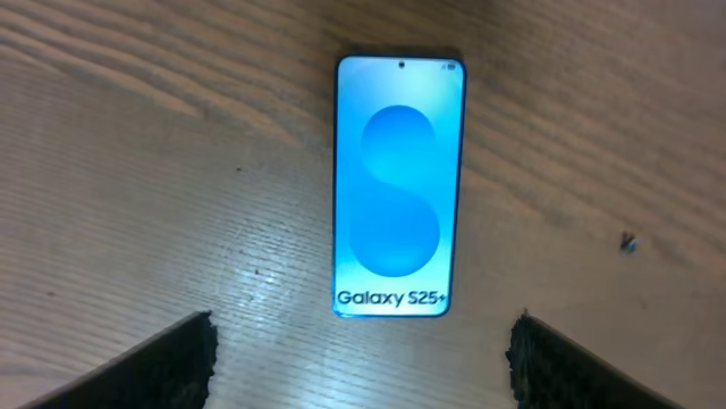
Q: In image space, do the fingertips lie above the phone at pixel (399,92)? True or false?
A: False.
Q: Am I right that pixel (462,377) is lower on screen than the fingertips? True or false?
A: True.
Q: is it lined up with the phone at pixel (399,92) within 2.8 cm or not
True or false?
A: False
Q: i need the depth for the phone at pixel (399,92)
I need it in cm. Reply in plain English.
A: 20.9 cm.
